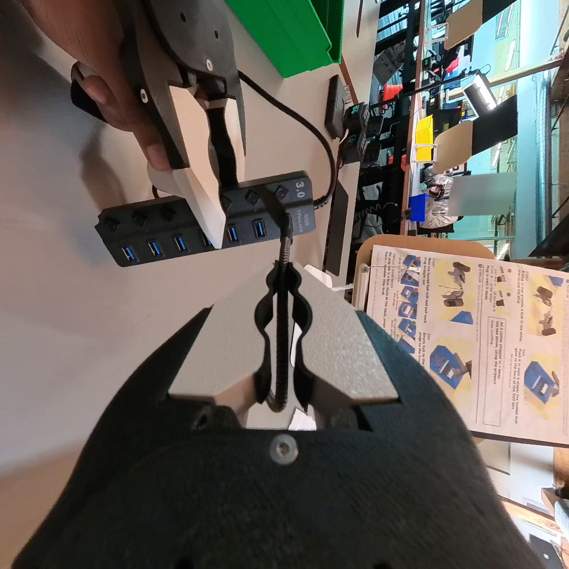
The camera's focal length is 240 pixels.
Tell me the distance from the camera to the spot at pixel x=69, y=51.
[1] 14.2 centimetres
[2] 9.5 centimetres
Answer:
1
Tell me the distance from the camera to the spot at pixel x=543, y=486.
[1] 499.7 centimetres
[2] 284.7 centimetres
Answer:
1
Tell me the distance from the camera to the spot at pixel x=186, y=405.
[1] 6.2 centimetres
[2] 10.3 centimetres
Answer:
1
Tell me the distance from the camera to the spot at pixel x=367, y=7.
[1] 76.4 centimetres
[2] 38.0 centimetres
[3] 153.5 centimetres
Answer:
1
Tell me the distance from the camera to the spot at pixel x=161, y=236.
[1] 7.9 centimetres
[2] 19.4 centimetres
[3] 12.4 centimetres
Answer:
2
